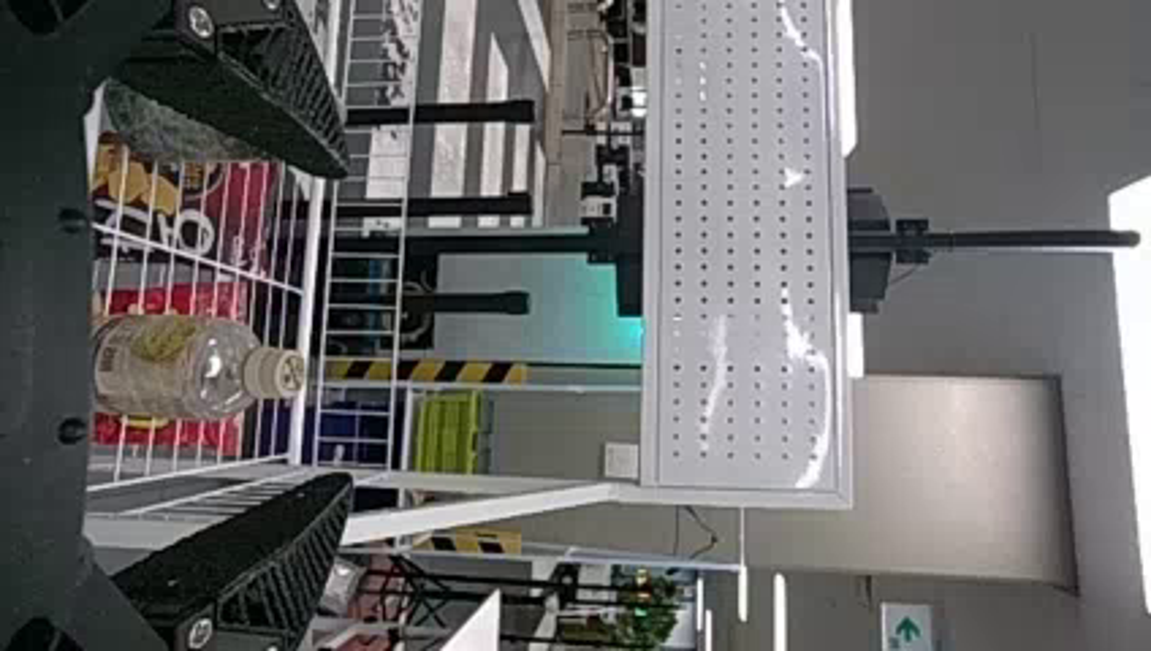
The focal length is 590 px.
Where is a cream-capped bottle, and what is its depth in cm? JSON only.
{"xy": [172, 364], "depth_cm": 33.5}
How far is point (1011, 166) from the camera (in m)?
2.37
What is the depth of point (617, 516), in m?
2.09
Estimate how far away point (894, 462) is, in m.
2.02
